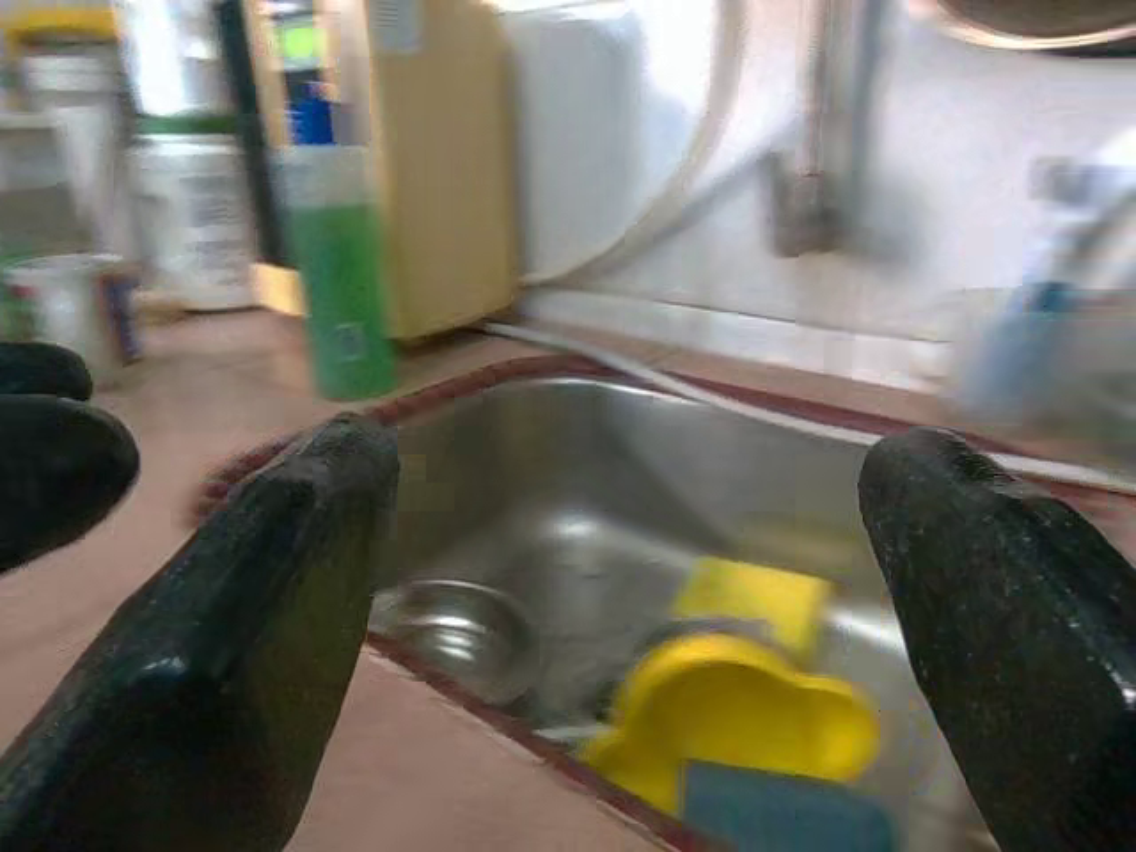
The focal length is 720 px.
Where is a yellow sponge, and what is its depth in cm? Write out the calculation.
Position in the image: (728, 590)
Endpoints: (693, 577), (819, 624)
Size in the image = √((819 − 693)² + (624 − 577)²) = 134 px
Real size ≈ 9.3 cm
Distance = focal length × real size ÷ size in the image = 720 × 9.3 ÷ 134 = 50.0 cm
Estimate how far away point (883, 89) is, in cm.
46.9
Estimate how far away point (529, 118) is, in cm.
64.7
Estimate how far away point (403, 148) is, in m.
0.54
